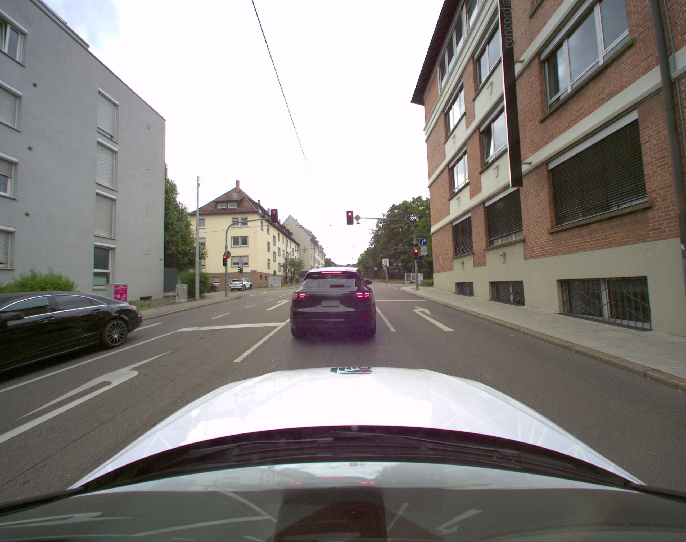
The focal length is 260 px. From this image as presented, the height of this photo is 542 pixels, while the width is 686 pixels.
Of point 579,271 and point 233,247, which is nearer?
point 579,271

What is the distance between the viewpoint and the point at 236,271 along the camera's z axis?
37474 millimetres

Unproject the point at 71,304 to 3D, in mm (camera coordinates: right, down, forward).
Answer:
(-5999, 744, 5565)

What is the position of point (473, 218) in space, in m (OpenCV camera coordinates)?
(6.48, -2.61, 13.21)

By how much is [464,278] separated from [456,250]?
2.24 meters

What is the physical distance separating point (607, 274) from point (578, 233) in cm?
139

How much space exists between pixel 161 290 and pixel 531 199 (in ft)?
70.4

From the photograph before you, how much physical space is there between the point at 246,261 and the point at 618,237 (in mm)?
38034

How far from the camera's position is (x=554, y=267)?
8.09m

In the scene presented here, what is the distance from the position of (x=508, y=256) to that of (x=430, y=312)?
4.06m

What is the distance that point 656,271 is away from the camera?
540 centimetres

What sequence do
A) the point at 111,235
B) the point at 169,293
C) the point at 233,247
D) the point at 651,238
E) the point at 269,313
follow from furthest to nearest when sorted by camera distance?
1. the point at 233,247
2. the point at 169,293
3. the point at 111,235
4. the point at 269,313
5. the point at 651,238

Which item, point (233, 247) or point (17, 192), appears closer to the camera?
point (17, 192)

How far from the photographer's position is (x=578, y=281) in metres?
7.44

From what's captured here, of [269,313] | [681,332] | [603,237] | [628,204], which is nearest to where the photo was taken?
[681,332]

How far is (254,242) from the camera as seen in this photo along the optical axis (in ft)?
124

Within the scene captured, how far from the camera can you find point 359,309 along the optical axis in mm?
5425

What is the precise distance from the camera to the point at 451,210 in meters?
16.0

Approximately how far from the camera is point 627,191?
6.04 m

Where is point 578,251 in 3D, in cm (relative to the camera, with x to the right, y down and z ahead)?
(650, -51, 722)

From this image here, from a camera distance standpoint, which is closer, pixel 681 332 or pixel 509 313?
pixel 681 332

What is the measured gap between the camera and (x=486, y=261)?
12100 millimetres

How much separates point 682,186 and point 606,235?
167 centimetres
